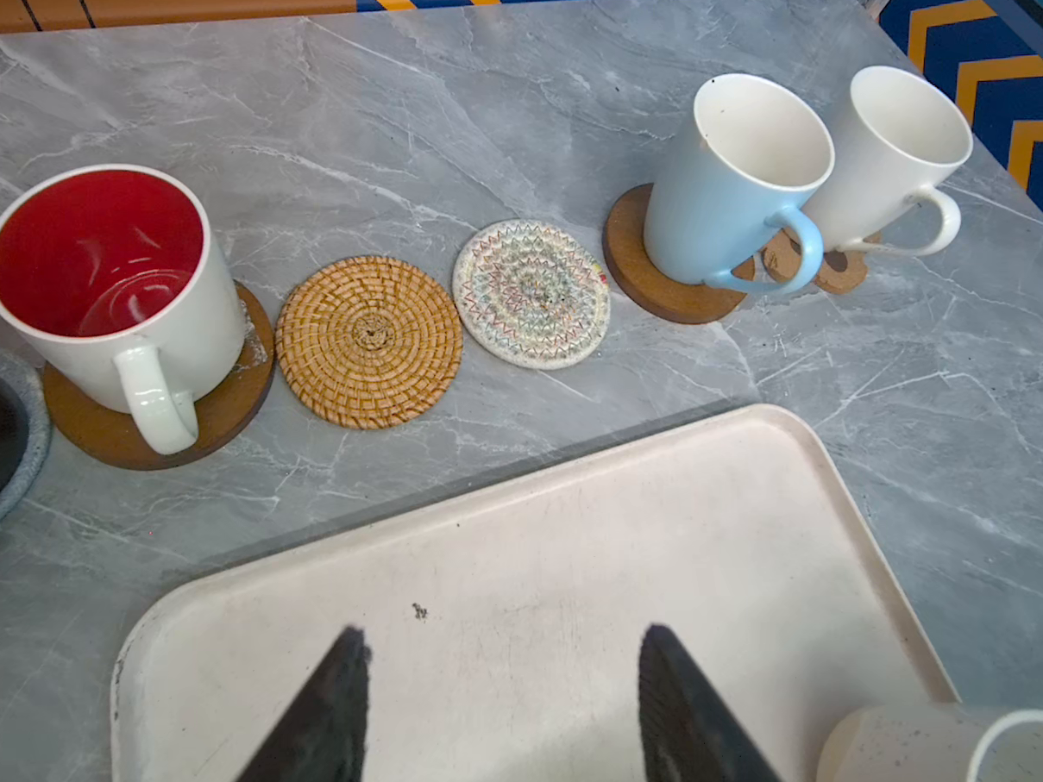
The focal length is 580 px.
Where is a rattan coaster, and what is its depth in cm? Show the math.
Pixel: (368, 334)
Opposite edges: (281, 368), (457, 316)
Size in pixels = √((457 − 281)² + (368 − 316)²) = 184 px
True size ≈ 10.5 cm
Distance = focal length × true size / size in pixels = 580 × 10.5 / 184 = 33.1 cm
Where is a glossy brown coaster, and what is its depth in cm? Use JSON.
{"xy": [104, 432], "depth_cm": 28.7}
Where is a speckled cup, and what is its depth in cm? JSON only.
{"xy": [944, 780], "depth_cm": 21.2}
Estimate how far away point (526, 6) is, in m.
0.527
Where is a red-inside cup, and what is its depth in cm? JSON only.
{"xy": [98, 245], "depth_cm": 27.6}
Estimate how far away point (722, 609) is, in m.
0.308
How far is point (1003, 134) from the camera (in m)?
0.597
